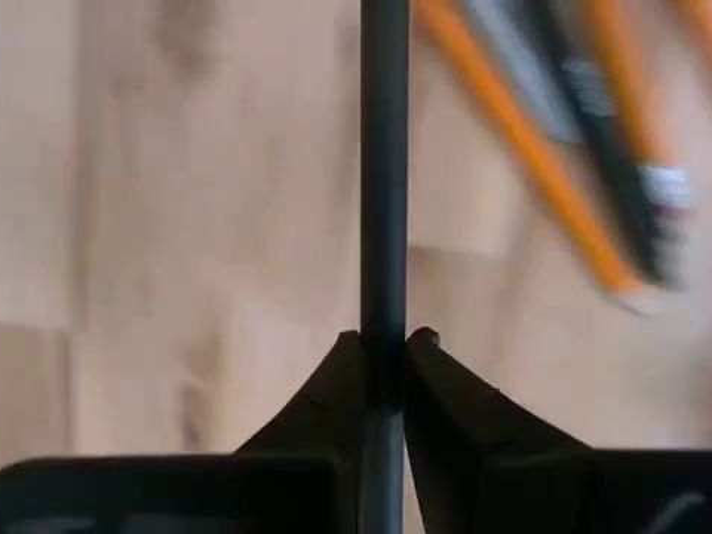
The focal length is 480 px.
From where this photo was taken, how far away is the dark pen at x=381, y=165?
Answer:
Depth: 95 mm.
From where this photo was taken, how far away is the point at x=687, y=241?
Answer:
Depth: 164 mm.
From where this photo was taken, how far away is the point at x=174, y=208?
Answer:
Depth: 146 mm.
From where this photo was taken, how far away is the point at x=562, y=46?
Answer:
Depth: 148 mm.
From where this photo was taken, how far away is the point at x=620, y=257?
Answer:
Depth: 163 mm.
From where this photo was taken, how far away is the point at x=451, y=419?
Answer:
Depth: 67 mm.
